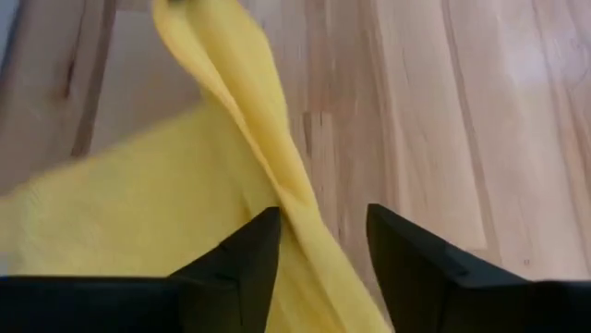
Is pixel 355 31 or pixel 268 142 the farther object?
pixel 355 31

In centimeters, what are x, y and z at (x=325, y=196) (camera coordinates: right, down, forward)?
(1.5, 1.5, 16.9)

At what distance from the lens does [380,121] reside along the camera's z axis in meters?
0.187

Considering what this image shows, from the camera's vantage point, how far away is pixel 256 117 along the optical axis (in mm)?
147

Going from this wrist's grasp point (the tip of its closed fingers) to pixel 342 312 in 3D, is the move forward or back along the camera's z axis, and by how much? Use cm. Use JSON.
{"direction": "forward", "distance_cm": 3.2}

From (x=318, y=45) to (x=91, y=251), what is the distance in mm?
175

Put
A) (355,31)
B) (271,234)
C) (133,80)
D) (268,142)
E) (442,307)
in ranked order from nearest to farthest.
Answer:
(442,307) < (271,234) < (268,142) < (133,80) < (355,31)

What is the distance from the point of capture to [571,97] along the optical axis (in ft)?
0.693

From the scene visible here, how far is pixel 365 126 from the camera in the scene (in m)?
0.185

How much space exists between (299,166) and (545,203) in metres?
0.160

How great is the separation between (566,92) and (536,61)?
3.0 cm

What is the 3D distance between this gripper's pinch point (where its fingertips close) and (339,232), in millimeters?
58

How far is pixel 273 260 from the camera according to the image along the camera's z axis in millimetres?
89

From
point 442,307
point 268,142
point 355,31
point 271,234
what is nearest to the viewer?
point 442,307

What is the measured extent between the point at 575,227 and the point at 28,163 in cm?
31.5

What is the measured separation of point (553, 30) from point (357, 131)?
18.7cm

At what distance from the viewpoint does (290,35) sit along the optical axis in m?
0.197

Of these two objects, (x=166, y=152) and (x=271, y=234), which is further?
(x=166, y=152)

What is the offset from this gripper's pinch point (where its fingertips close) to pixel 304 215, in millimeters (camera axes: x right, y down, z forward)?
(-7, 2, 30)

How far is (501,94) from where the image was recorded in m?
0.204

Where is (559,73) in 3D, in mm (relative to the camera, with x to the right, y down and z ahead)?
(191, -70, 216)

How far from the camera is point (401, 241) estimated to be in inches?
3.10

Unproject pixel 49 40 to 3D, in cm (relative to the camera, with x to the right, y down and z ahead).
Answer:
(-14.7, -7.7, 17.5)

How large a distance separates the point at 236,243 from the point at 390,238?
4.3 cm

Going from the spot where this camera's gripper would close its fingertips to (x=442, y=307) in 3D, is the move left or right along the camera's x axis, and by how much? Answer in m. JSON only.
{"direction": "right", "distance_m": 0.020}

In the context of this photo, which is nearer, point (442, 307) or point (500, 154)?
point (442, 307)

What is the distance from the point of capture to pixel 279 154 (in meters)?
0.144
